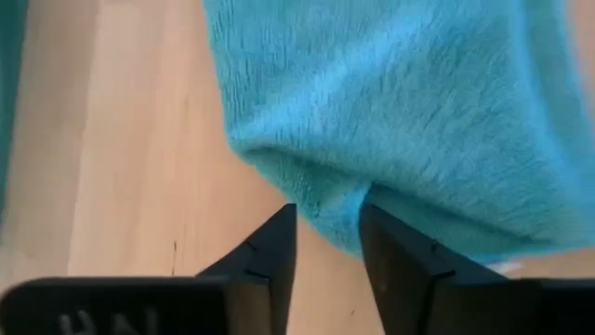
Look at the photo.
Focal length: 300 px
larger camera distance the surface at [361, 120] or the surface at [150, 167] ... The surface at [150, 167]
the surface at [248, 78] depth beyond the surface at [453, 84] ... 2.2cm
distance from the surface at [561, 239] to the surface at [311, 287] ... 10.8cm
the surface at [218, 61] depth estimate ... 14.9cm
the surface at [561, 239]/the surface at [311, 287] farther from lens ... The surface at [311, 287]
